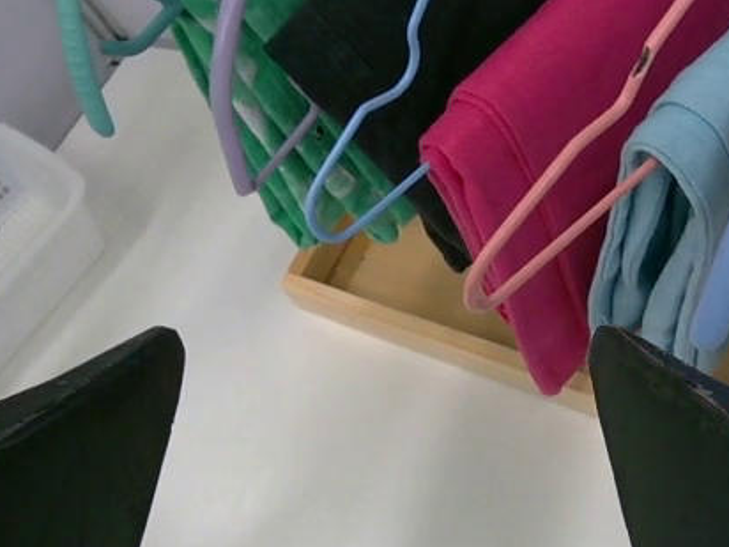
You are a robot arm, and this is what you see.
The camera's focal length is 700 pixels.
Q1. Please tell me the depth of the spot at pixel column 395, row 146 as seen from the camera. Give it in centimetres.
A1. 33.2 cm from the camera.

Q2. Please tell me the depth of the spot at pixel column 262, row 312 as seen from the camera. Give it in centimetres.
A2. 70.6 cm from the camera.

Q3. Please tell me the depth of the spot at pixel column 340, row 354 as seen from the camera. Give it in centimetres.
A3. 65.4 cm from the camera.

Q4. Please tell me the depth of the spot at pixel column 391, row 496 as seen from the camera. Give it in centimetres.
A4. 57.5 cm from the camera.

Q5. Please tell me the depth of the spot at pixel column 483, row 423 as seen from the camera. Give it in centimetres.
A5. 57.8 cm from the camera.

